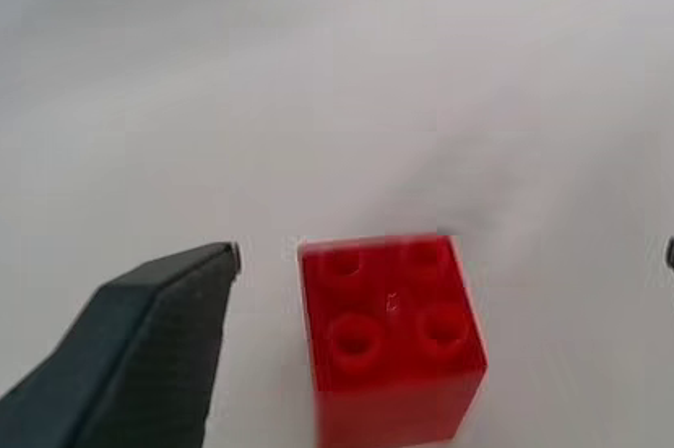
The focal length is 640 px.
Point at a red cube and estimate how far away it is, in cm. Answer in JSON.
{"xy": [390, 338], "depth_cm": 12.1}
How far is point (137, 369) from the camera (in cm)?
6.6
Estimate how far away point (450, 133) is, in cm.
20.7
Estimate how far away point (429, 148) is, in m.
0.201
